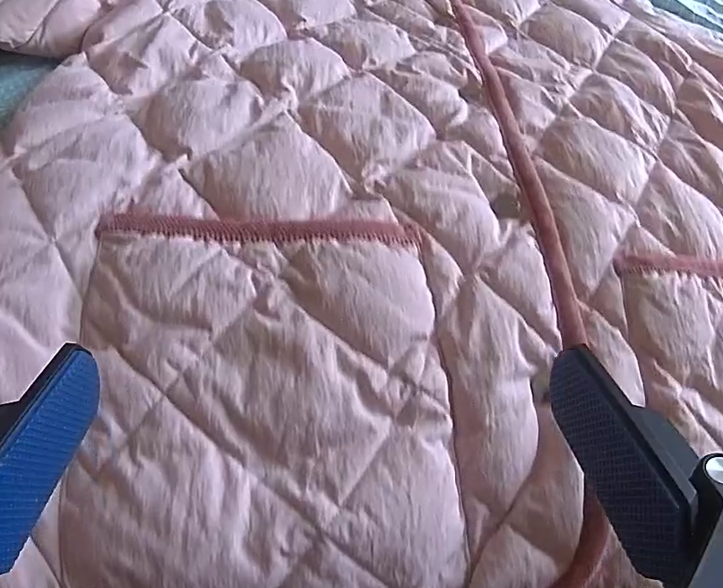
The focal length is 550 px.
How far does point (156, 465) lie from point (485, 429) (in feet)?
0.404

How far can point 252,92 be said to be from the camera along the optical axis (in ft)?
0.958

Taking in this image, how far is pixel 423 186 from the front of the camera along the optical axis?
0.264m

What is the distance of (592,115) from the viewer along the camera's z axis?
33.5cm

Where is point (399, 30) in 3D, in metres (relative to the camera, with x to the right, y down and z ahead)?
(0.030, -0.191, 0.372)

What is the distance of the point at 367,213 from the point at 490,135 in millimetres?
102

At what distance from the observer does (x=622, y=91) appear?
35.6 cm

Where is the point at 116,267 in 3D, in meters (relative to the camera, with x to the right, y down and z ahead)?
(-0.102, -0.009, 0.214)

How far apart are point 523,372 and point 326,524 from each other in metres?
0.101

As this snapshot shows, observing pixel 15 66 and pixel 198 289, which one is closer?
pixel 198 289

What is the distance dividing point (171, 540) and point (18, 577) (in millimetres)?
64

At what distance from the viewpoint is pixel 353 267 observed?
226 millimetres

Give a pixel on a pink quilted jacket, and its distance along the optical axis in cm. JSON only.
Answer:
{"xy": [322, 168], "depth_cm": 26.2}

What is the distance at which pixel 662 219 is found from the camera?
28.1 cm

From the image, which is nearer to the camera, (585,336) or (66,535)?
(66,535)

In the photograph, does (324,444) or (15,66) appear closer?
(324,444)

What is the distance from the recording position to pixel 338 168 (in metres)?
0.266

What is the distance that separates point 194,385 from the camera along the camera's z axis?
19.6 cm
